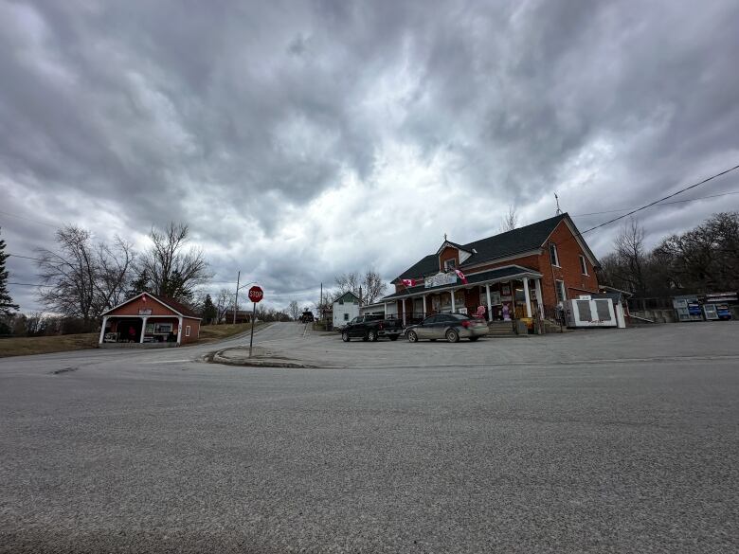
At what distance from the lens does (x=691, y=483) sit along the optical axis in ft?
7.55

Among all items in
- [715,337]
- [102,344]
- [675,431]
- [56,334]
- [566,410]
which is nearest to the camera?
[675,431]

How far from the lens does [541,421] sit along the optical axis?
381 cm

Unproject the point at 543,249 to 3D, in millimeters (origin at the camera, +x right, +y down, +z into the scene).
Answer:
(12965, -2049, 25734)

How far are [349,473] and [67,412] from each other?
15.6 feet

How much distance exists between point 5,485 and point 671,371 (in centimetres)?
1002

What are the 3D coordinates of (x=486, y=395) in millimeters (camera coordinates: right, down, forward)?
(1799, 1820, 5305)

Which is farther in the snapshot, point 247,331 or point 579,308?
point 247,331

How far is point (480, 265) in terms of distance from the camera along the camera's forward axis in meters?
29.6

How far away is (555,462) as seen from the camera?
2.70m

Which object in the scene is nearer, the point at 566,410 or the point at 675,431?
the point at 675,431

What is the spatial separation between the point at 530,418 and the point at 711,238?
185 feet

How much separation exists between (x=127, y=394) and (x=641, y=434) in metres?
7.63

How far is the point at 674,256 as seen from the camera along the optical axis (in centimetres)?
4744

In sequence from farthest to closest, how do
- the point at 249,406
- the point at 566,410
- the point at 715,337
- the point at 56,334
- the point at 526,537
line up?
1. the point at 56,334
2. the point at 715,337
3. the point at 249,406
4. the point at 566,410
5. the point at 526,537

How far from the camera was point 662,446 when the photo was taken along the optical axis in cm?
298

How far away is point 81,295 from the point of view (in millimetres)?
40438

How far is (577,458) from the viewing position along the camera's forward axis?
2756mm

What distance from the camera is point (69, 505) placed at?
7.27 ft

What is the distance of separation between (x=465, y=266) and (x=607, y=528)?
30.0 metres

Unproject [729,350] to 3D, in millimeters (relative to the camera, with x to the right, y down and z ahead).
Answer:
(11070, 2275, 10625)

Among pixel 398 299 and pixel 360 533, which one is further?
pixel 398 299

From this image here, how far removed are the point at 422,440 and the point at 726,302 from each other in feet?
153
